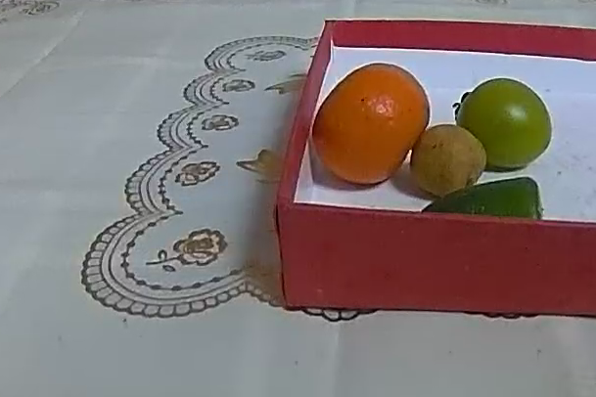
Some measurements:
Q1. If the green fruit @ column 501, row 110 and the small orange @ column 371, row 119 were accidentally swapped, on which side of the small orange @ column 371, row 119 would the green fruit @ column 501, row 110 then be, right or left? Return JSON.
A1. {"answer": "left"}

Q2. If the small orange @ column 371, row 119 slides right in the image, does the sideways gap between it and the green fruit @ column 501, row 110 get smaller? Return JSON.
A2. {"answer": "yes"}

